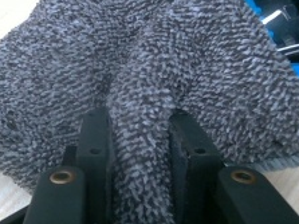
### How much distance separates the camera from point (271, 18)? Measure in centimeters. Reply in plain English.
Point (271, 18) appears at a camera distance of 12.8 cm.

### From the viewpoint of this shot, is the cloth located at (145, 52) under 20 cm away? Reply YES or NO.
YES

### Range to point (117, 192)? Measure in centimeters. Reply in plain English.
The range from the camera to point (117, 192) is 7.7 cm.

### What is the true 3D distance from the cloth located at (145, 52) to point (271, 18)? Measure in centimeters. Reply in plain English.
The estimated distance from point (271, 18) to the cloth located at (145, 52) is 6.6 cm.

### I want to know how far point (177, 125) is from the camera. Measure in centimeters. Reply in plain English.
The range from the camera to point (177, 125) is 8.3 cm.

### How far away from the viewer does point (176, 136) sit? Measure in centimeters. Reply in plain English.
Point (176, 136) appears at a camera distance of 7.9 cm.

